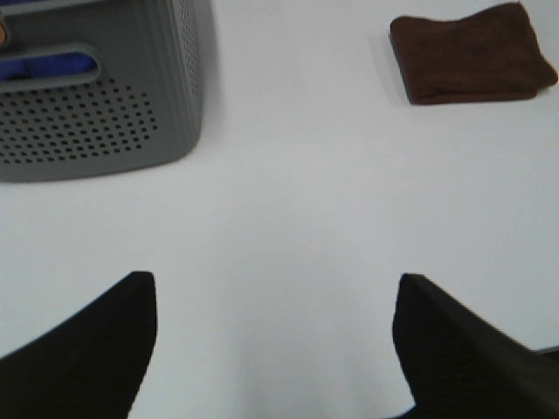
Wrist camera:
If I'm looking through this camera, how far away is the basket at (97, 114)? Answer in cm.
39.0
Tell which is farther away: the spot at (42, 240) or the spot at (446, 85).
spot at (446, 85)
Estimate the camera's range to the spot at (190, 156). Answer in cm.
47.6
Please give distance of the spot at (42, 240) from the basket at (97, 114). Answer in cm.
13.4
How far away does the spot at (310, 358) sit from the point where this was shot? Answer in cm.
34.8
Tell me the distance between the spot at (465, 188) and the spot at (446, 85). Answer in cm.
15.2
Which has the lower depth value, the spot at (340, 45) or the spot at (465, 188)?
spot at (465, 188)
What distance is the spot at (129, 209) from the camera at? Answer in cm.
43.5
